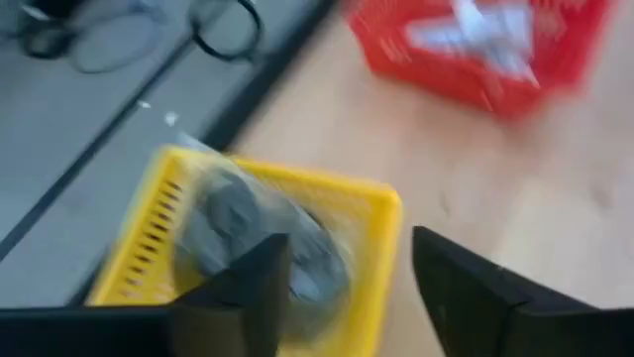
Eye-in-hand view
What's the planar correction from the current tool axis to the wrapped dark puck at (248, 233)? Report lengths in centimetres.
left: 5.2 cm and down: 3.6 cm
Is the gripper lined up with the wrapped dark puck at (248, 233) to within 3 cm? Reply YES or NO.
NO
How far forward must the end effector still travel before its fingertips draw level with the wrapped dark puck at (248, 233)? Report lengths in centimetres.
6.8 cm
